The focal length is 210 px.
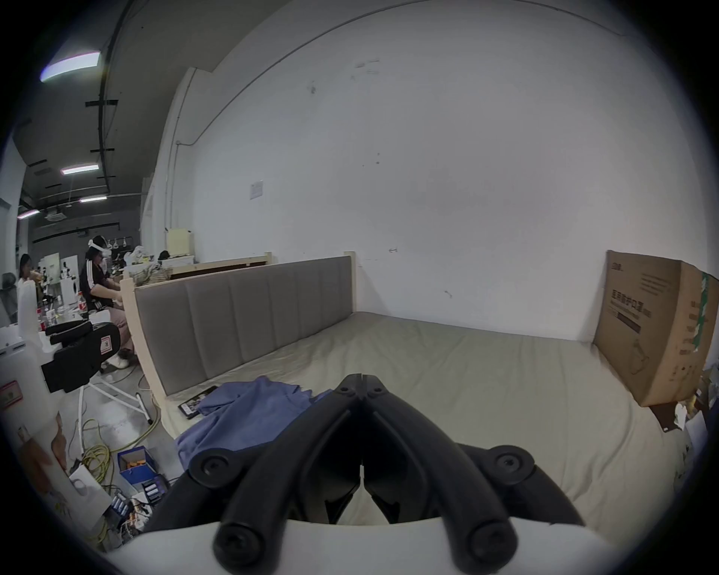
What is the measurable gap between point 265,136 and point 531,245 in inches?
90.65

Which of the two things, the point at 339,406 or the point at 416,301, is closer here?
the point at 339,406

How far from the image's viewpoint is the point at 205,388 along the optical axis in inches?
20.57

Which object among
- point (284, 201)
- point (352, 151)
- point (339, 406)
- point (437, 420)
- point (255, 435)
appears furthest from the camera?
point (284, 201)

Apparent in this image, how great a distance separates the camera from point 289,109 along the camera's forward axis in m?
1.409

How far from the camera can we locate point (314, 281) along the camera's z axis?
1016mm

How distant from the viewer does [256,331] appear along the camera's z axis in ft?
2.467

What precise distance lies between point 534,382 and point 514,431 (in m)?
0.267

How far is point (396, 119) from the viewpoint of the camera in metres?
1.023

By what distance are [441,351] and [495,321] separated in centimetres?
43.4

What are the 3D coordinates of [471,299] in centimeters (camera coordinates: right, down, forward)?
(59.5, 6.0, 103.0)

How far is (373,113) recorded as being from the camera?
1082 millimetres

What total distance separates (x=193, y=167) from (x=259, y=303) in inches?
151.46

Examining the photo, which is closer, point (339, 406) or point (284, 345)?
point (339, 406)

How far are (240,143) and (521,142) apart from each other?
2615 mm

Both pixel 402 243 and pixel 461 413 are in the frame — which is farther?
pixel 402 243

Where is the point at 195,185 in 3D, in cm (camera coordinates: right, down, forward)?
(-267.8, -168.8, 255.5)

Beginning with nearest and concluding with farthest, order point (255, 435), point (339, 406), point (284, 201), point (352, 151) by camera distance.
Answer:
point (339, 406) < point (255, 435) < point (352, 151) < point (284, 201)

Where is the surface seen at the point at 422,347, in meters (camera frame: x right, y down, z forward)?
(0.264, 0.249, 0.845)

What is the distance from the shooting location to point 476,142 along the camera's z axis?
0.838 metres

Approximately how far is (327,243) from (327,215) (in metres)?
0.198

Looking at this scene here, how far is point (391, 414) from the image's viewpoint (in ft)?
0.240

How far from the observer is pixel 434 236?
107.5 cm
